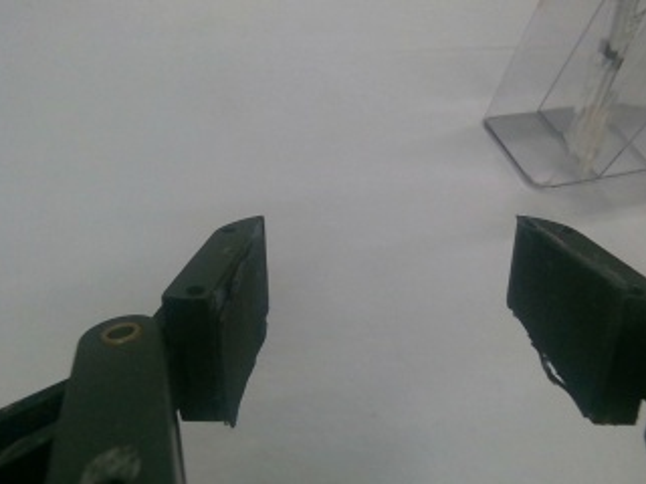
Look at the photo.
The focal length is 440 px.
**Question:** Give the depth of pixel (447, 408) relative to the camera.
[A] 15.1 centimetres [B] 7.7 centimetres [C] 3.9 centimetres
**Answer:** A

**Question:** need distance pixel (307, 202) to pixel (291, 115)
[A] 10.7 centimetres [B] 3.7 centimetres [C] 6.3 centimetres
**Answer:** C

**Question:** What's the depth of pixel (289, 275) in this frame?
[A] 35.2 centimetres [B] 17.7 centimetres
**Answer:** B

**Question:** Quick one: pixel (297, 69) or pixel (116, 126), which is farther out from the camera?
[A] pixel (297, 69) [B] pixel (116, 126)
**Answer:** A

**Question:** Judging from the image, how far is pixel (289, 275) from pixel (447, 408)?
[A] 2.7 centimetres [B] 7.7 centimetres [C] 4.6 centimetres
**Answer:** B

